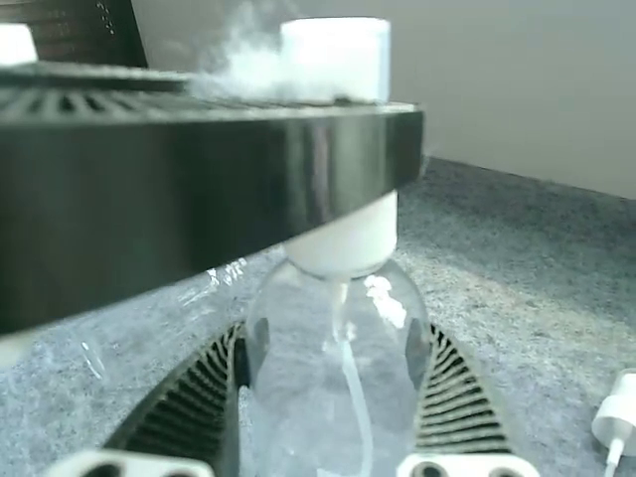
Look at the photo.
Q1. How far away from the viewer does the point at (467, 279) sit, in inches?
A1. 12.6in

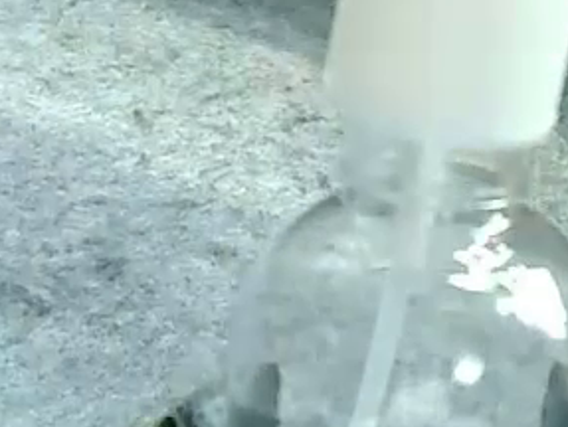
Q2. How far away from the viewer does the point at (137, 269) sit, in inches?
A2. 10.1in

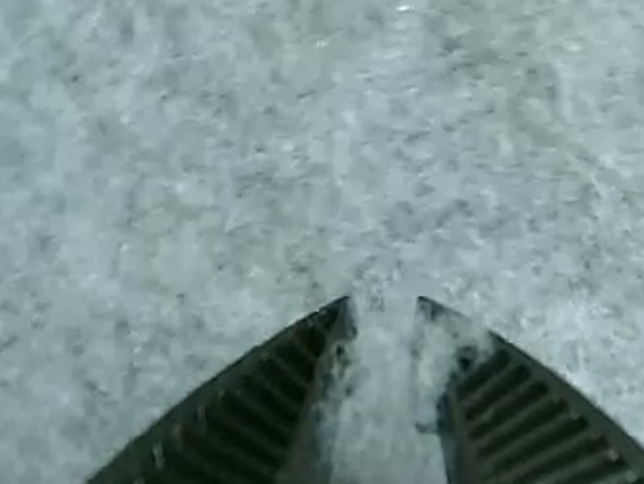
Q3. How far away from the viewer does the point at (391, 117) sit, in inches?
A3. 5.1in

